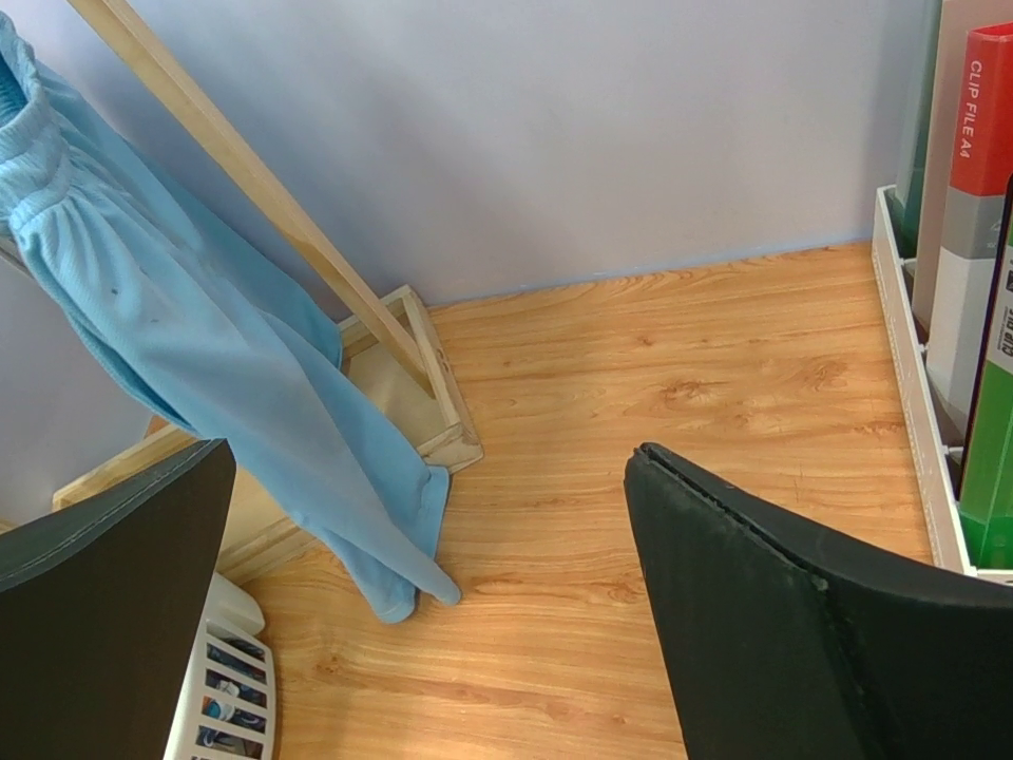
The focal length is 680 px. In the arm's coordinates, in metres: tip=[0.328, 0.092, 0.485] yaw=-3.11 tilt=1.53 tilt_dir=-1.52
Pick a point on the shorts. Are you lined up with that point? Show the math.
Shorts: pixel (220, 364)
Going straight down, the gripper lands at: (712, 755)
Error right in the picture ≈ -0.197 m
Error up in the picture ≈ 0.177 m
Picture right, in the arm's axes = (cos(yaw), sin(yaw)) = (cos(-3.11), sin(-3.11)) = (-1.000, -0.032)
Picture up, in the arm's axes = (-sin(yaw), cos(yaw)) = (0.032, -1.000)
Move = error right * picture right + error up * picture up = -0.197 * (-1.000, -0.032) + 0.177 * (0.032, -1.000) = (0.203, -0.171) m
Target = tip + move = (0.328, 0.092) + (0.203, -0.171) = (0.531, -0.079) m
Distance to move = sqrt(0.203^2 + (-0.171)^2) = 0.265 m
Lined up (within 0.02 m)? 0.265 >= 0.02, so no
